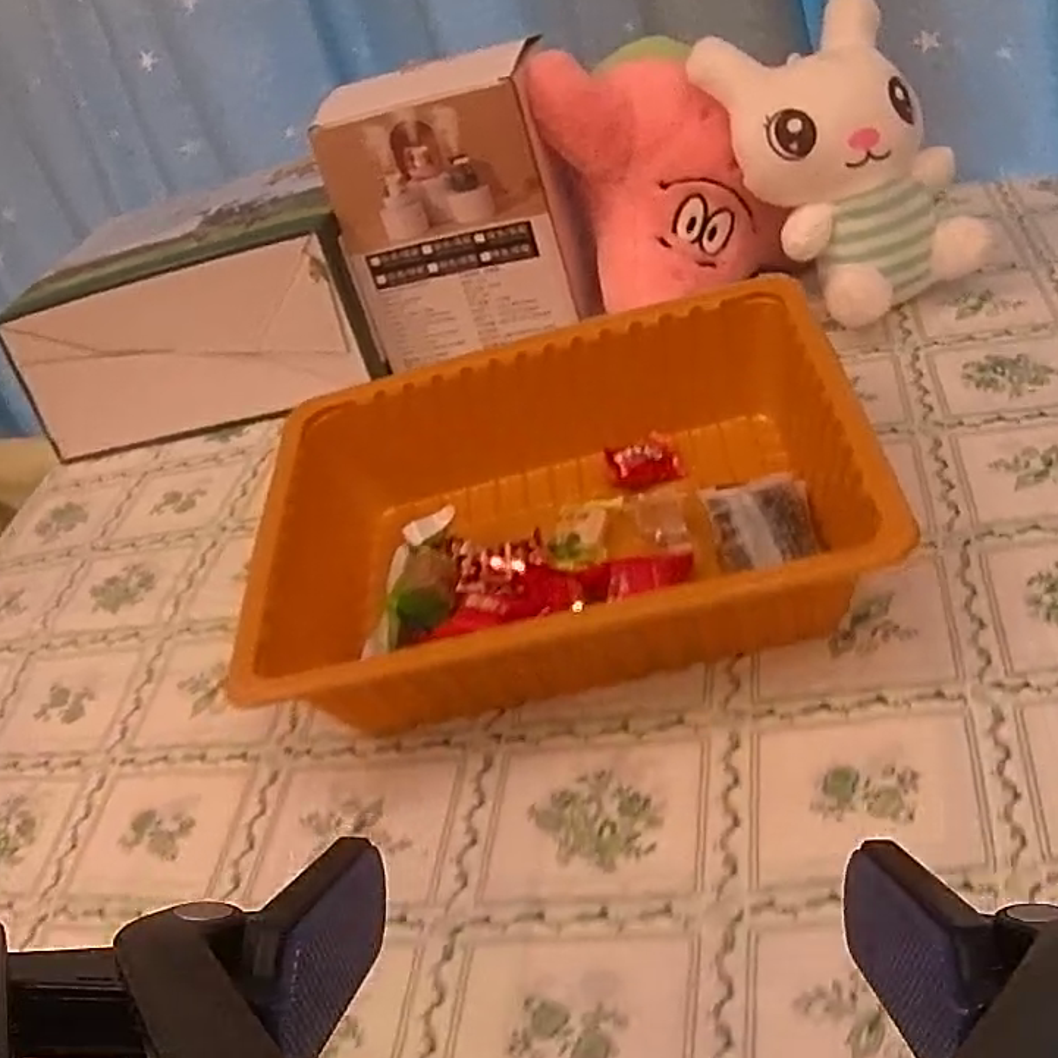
**Question:** Which image direction, right or left, takes a centred tool toward the white plush rabbit?
**Answer:** Right

**Question:** To set a cup down right next to the white plush rabbit, which side of the image should it go on, right or left?
**Answer:** Right

